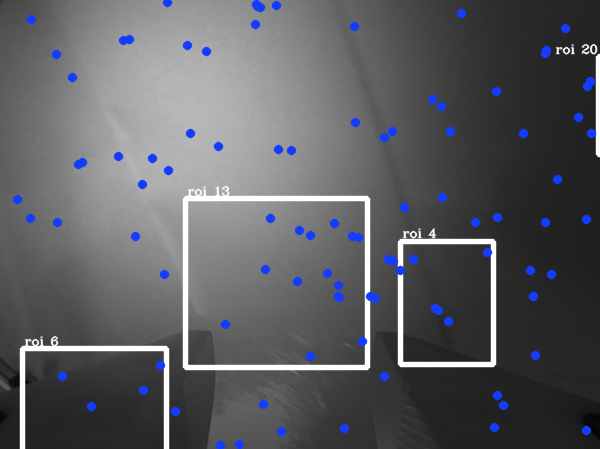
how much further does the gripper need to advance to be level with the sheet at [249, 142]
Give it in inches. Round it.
2 inches along the approach axis.
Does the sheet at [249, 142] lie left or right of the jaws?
Hmm, left.
